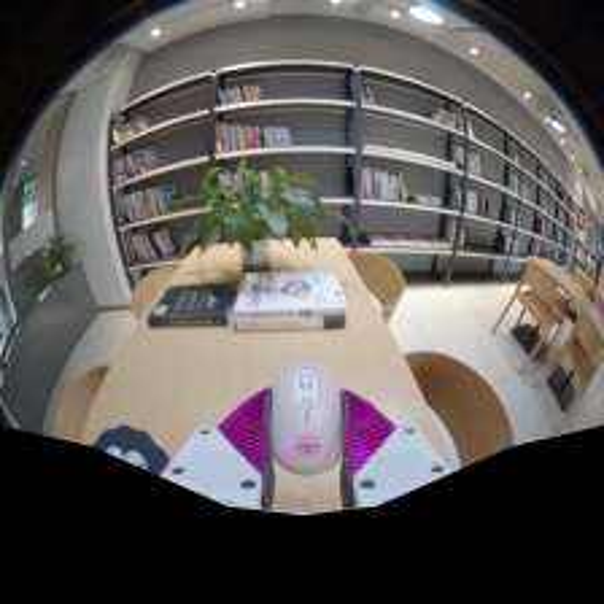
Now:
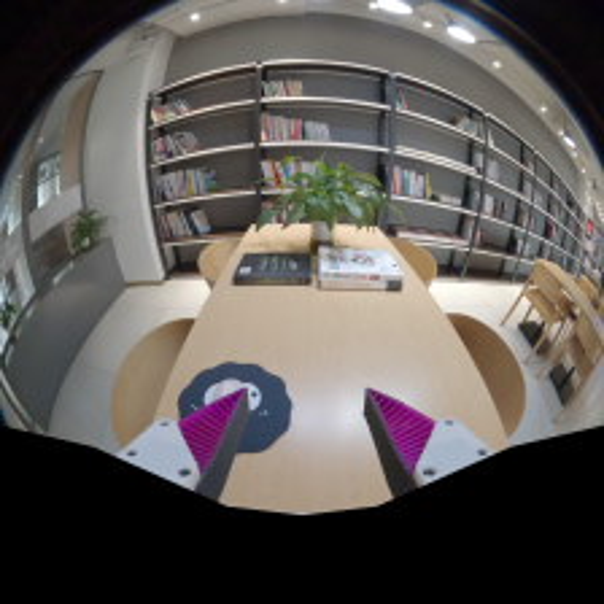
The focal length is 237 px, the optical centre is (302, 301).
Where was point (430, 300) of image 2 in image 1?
[385, 336]
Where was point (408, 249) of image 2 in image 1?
[371, 263]
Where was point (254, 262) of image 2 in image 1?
[172, 300]
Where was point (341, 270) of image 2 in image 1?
[260, 307]
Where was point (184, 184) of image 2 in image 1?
[145, 205]
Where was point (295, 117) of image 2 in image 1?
[252, 124]
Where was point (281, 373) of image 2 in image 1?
[166, 445]
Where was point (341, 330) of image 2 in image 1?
[245, 393]
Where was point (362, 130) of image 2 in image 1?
[328, 132]
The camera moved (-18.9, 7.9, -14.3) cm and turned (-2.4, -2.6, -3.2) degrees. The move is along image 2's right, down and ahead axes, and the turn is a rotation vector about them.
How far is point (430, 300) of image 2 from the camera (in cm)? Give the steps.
Same point in image 1: (385, 336)
Lens distortion: too large to triangulate
Depth ≈ 67.0 cm
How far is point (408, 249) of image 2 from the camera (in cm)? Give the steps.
Same point in image 1: (371, 263)
Lens distortion: too large to triangulate
Depth ≈ 112.1 cm
